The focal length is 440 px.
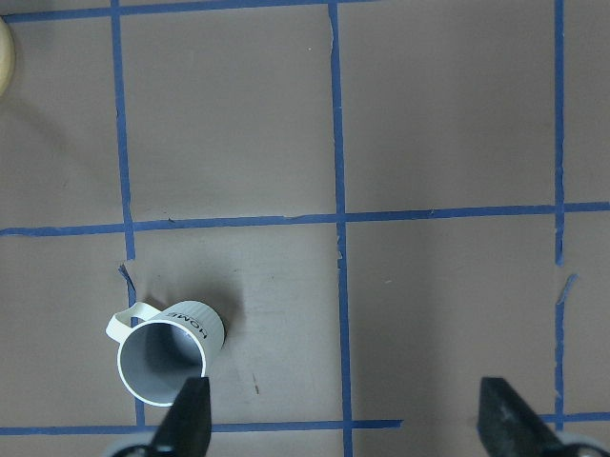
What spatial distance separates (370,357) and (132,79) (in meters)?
0.414

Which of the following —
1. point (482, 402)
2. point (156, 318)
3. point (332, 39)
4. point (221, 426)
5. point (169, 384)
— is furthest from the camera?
point (221, 426)

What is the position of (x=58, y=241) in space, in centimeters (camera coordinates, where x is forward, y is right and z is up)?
(50.9, -28.7, -1.3)

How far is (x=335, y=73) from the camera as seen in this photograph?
1.601 feet

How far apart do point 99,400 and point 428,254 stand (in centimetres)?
41.9

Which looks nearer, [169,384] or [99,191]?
[169,384]

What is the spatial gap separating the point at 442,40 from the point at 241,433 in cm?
50.0

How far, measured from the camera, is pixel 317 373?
51.0cm

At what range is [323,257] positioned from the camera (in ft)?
1.644

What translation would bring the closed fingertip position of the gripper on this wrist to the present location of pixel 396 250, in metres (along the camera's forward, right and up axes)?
(0.338, 0.088, 0.034)

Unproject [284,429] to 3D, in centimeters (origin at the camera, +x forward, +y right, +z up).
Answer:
(51.5, -2.7, -23.3)

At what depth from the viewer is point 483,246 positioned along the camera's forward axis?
1.624 ft

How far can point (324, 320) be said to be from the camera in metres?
0.506

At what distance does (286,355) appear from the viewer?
510 mm

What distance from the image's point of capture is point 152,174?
0.501 metres

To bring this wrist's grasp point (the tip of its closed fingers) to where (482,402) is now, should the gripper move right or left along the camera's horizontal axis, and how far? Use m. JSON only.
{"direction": "right", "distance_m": 0.045}

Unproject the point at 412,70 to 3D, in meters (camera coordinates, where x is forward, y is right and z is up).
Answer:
(0.485, 0.115, 0.175)

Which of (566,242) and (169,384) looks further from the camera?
(566,242)

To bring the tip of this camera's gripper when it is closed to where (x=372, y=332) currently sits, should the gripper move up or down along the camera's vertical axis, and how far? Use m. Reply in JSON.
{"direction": "down", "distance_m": 0.060}

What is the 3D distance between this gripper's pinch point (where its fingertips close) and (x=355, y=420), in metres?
0.390

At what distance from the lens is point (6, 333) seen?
51.8 centimetres

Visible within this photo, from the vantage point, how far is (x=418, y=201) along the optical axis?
494 millimetres

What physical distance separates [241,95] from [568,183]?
0.375 meters

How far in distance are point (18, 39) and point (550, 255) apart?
64.5 centimetres

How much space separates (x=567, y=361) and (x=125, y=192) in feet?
1.763

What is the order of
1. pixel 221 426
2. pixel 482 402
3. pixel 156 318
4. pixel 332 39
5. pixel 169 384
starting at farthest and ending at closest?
pixel 221 426 > pixel 332 39 > pixel 169 384 > pixel 156 318 > pixel 482 402

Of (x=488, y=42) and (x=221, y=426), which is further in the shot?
(x=221, y=426)
